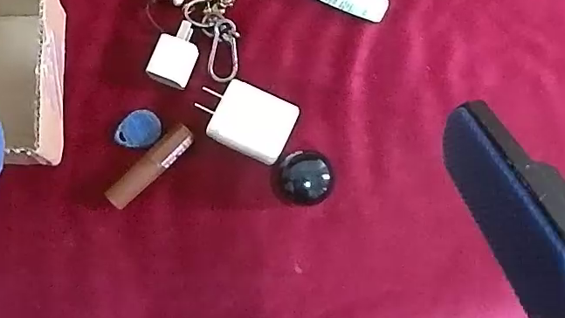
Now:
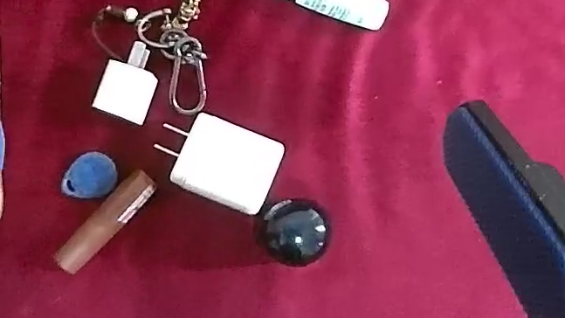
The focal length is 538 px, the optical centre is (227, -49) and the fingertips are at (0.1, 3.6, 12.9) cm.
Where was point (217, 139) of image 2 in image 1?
[246, 98]
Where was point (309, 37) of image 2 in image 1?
[321, 24]
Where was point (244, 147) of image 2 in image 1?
[267, 106]
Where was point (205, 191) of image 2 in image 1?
[233, 143]
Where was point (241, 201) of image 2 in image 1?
[262, 151]
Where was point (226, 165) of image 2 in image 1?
[253, 122]
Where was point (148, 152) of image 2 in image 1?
[189, 110]
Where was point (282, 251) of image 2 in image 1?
[294, 192]
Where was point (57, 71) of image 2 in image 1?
[113, 42]
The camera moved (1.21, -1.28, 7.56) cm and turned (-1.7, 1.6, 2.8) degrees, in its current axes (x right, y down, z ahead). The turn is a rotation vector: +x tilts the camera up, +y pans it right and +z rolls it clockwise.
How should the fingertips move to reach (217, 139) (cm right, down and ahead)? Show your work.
In image 1: (246, 98)
Lens distortion: small
Corrected for the turn = (246, 98) rotated by (1.7, -1.6, -2.8) degrees = (238, 80)
Shift in y = 80 - 139 = -59 px
Pixels from centre = 80 - (-49) = 129 px
Depth = (focal length × move down - pixels from centre × move ahead) / shift = (538 × (-1.28) - 129 × 7.56) / (-59) = (-688.64 - 975.24) / (-59) = -1663.88 / (-59) = 28.2 cm
Right of the camera ≈ -0.6 cm
Down from the camera ≈ 10.3 cm
Offset = (right, down, depth) - fingertips = (-0.6, 10.3, 28.2) - (0.1, 3.6, 12.9) = (-0.7, 6.7, 15.3) cm
Would the fingertips close on that exact spot? no
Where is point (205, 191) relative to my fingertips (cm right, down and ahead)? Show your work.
In image 1: (233, 143)
Lens distortion: too large to triangulate
Estimated depth ≈ 26.5 cm
Right of the camera ≈ -1.2 cm
Down from the camera ≈ 12.8 cm
Offset = (right, down, depth) - fingertips = (-1.2, 12.8, 26.5) - (0.1, 3.6, 12.9) = (-1.3, 9.2, 13.6) cm
Would the fingertips close on that exact spot? no
